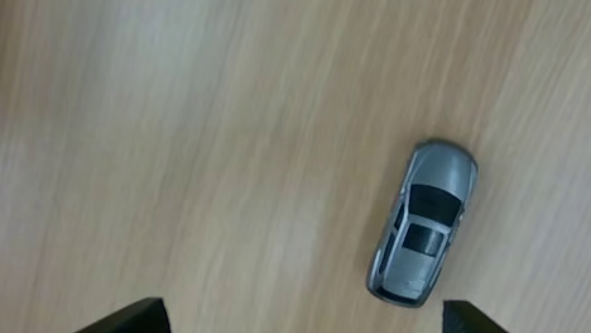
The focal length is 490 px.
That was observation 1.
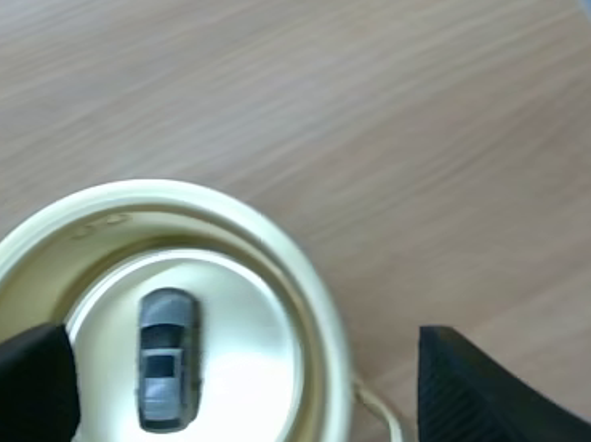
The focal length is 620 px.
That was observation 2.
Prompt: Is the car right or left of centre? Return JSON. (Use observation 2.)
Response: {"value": "left"}

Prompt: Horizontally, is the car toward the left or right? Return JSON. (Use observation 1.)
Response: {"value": "right"}

